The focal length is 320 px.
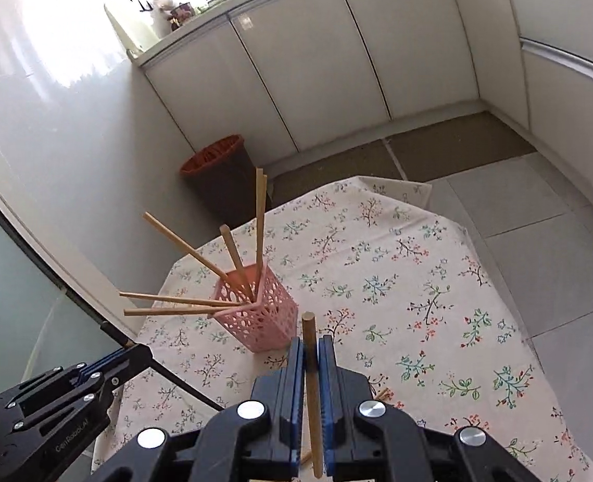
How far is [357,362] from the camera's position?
0.356 m

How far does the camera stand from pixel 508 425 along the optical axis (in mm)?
222

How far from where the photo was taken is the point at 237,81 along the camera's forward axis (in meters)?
1.117

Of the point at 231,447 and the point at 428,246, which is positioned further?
the point at 428,246

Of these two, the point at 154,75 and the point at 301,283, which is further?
the point at 154,75

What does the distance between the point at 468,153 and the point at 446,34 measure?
0.487m

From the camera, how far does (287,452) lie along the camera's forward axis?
63 millimetres

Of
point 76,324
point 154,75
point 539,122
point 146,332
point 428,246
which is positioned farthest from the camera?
point 154,75

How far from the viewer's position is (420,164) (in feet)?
3.453

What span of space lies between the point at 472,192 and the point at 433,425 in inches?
30.74

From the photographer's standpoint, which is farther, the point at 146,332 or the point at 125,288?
the point at 125,288

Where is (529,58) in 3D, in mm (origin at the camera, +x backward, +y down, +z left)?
(-606, -530, -631)

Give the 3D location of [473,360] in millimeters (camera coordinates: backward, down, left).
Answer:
(-290, 126, -191)

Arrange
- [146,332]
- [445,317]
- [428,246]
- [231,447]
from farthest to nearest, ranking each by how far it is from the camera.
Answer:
[146,332] → [428,246] → [445,317] → [231,447]

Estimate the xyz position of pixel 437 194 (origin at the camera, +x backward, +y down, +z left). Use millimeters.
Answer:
(-910, -149, -426)

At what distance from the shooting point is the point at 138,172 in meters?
0.942

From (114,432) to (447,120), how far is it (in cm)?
149.9

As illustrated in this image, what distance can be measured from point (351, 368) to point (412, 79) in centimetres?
114.0

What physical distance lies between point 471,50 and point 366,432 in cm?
136.5

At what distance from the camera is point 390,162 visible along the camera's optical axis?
3.726ft

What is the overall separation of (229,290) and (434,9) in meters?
1.192

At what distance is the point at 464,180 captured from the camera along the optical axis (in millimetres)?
901

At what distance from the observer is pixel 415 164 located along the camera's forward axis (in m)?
1.068
